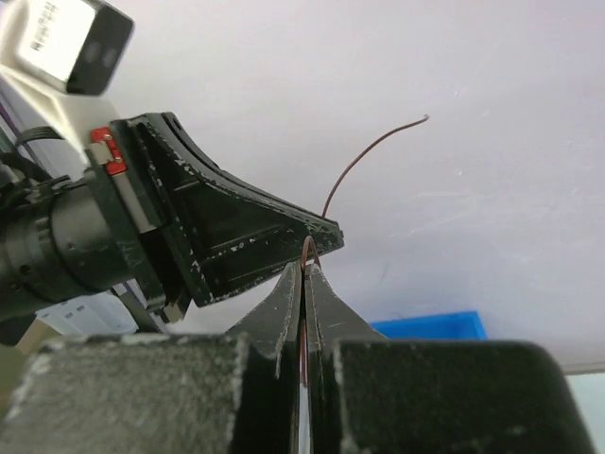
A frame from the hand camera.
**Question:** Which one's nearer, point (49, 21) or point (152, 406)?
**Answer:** point (152, 406)

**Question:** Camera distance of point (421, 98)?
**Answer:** 397 mm

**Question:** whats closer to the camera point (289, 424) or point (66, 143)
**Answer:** point (289, 424)

